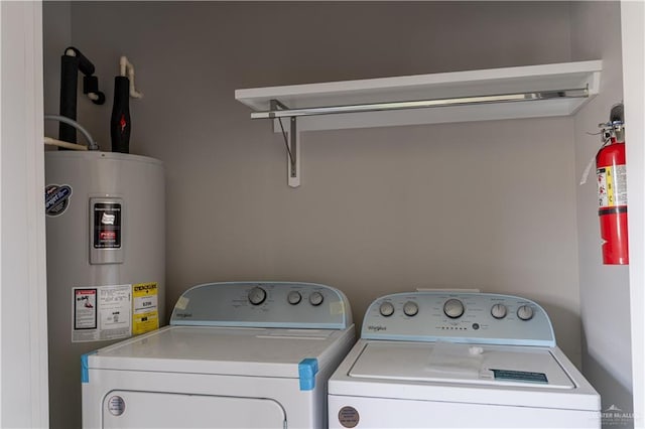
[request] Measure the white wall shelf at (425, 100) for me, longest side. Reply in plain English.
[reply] The length of the white wall shelf at (425, 100) is about 1.13 m.
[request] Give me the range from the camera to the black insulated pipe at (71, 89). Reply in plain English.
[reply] Along the camera's viewing axis, the black insulated pipe at (71, 89) is 2.57 m out.
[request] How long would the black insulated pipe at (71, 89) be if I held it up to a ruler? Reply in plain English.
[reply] The actual length of the black insulated pipe at (71, 89) is close to 0.32 m.
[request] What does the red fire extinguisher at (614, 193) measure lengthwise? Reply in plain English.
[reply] The length of the red fire extinguisher at (614, 193) is about 0.38 m.
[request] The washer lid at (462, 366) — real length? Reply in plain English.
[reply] The estimate for the length of the washer lid at (462, 366) is 0.59 m.
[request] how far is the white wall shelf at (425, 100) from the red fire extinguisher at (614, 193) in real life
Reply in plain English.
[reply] Between the red fire extinguisher at (614, 193) and the white wall shelf at (425, 100), the distance is 0.74 m.
